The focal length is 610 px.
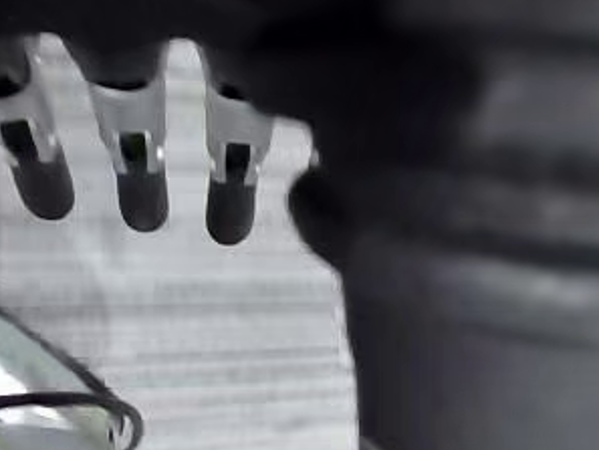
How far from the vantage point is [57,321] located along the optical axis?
1.695 ft

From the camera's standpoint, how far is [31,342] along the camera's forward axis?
49.4 cm

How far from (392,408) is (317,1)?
4.5 cm

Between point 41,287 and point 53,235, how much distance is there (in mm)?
51

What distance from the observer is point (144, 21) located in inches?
2.53

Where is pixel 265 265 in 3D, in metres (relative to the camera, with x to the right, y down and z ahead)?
(-0.037, 0.042, 0.632)

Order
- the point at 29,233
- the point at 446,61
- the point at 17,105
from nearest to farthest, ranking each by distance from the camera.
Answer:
the point at 446,61, the point at 17,105, the point at 29,233

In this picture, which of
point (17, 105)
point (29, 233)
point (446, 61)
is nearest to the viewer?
point (446, 61)

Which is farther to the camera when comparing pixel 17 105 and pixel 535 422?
pixel 17 105

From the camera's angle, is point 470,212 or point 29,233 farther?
point 29,233

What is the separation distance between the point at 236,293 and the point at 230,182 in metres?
0.413

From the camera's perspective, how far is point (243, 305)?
60.7cm

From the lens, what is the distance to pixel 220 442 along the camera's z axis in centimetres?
55.5

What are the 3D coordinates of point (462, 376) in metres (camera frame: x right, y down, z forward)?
(0.017, 0.016, 0.064)

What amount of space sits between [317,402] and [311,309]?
0.097 meters

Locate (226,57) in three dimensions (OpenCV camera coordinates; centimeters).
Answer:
(-0.7, -1.6, 6.3)

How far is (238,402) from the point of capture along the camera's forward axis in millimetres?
575

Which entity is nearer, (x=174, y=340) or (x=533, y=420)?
(x=533, y=420)

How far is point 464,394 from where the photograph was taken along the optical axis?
6.5 centimetres

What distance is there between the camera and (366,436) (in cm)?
7.9

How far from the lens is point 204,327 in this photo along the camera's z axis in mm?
582

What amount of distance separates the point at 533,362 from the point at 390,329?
0.014m

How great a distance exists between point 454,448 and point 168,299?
0.525 metres
